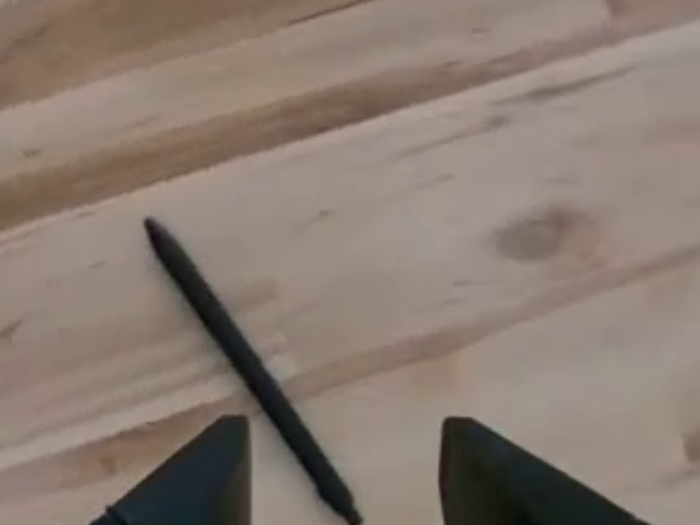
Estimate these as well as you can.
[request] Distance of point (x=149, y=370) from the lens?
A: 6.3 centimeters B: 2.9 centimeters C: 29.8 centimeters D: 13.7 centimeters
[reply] C: 29.8 centimeters
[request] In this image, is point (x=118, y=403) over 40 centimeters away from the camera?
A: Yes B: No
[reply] B: No
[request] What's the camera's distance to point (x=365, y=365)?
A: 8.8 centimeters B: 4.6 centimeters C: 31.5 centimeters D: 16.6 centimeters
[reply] C: 31.5 centimeters
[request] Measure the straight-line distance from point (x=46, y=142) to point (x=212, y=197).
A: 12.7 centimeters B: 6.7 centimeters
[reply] B: 6.7 centimeters
